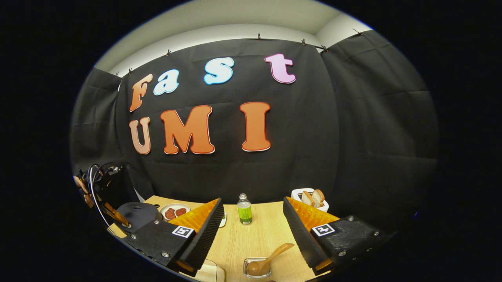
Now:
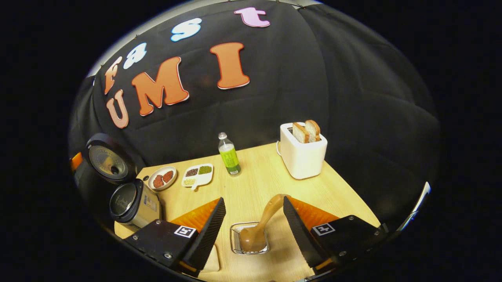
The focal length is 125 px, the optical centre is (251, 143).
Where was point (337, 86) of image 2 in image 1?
[347, 149]
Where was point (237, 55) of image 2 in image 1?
[263, 117]
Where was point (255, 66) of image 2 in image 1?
[278, 130]
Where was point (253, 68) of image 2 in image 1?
[276, 133]
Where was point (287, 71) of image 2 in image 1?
[304, 137]
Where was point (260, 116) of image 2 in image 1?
[275, 177]
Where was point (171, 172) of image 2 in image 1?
[184, 209]
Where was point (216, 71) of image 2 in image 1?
[242, 131]
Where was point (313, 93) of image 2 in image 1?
[324, 157]
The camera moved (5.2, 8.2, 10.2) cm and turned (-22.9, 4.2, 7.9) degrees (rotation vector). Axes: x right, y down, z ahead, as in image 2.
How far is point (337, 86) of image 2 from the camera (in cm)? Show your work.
Match in image 1: (347, 149)
Lens distortion: too large to triangulate
Depth by eye: about 53.0 cm
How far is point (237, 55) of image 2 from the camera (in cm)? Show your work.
Match in image 1: (263, 117)
Lens distortion: too large to triangulate
Depth by eye: about 48.0 cm
